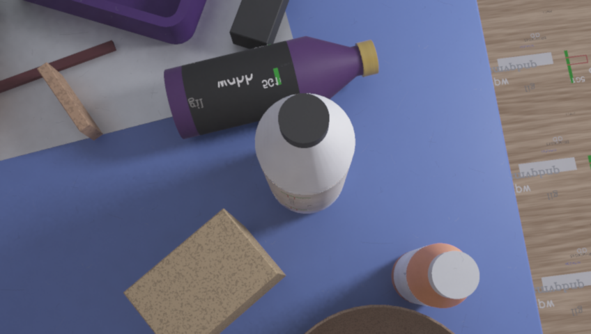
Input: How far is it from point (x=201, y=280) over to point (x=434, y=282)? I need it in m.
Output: 0.149
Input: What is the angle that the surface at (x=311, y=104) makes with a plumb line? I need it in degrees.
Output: 90
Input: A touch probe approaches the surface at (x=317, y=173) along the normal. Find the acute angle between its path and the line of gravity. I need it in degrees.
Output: 61
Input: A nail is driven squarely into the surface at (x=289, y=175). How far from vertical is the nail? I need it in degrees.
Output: 61
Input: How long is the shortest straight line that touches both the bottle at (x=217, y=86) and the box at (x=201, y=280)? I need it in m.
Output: 0.082
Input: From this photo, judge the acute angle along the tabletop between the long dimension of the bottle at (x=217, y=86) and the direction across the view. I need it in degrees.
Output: 14
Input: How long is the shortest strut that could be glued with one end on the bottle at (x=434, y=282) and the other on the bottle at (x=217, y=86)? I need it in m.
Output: 0.144
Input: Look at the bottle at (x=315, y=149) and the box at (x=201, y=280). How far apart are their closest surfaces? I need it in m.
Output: 0.037
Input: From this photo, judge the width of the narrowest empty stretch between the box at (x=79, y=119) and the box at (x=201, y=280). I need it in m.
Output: 0.149
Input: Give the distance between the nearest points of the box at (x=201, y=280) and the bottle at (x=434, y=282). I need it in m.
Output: 0.090
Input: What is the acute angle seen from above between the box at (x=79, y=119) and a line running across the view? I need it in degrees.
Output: 54
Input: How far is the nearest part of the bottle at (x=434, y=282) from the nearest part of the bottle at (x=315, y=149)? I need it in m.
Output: 0.073
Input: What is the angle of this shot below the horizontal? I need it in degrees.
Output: 79
